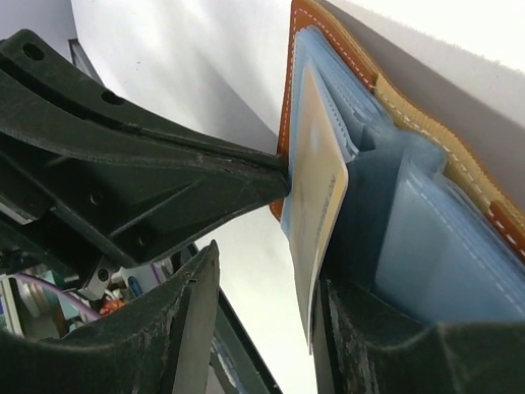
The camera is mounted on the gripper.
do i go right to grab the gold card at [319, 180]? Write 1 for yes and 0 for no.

1

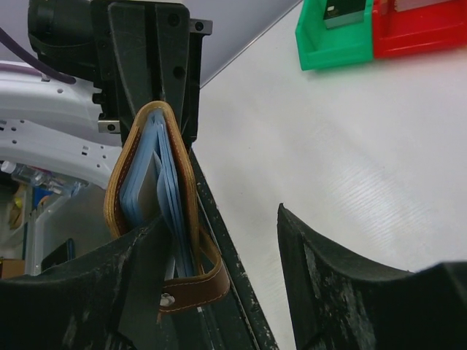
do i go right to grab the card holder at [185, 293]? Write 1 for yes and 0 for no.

0

